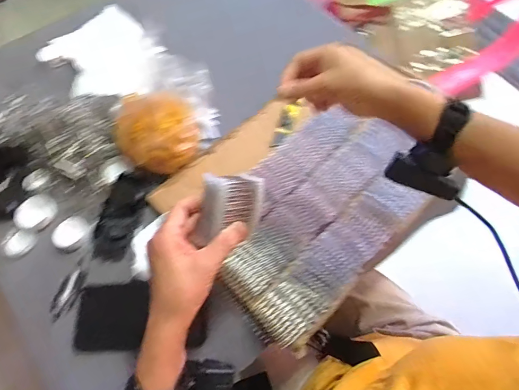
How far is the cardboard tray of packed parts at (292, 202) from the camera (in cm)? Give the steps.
Opposite edges: (221, 280), (405, 133)
True size ≈ 33.3 cm
Apparent size = √((405 − 221)² + (280 − 133)²) = 236 px
Focal length ≈ 360 px
Depth = focal length × true size ÷ apparent size = 360 × 33.3 ÷ 236 = 50.8 cm
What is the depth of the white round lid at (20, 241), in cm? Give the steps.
Opposite edges: (0, 243), (36, 243)
True size ≈ 5.1 cm
Apparent size = 36 − 0 = 36 px
Depth = focal length × true size ÷ apparent size = 360 × 5.1 ÷ 36 = 51.0 cm
